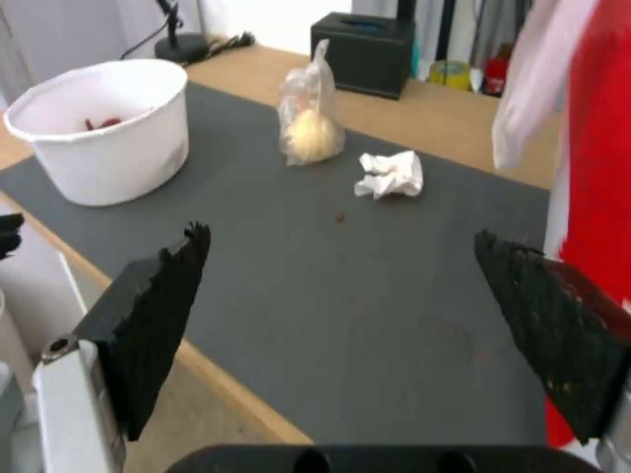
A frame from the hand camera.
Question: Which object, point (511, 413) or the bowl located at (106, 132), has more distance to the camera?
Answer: The bowl located at (106, 132) is the more distant one.

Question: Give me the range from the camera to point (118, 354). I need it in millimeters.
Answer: I'd estimate 72 mm.

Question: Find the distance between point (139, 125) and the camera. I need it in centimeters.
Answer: Somewhere near 40.2 cm.

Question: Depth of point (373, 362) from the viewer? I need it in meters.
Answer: I'd say 0.294 m.

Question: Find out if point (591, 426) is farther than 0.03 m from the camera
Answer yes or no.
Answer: yes

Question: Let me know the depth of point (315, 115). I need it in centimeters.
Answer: Close to 47.5 cm.

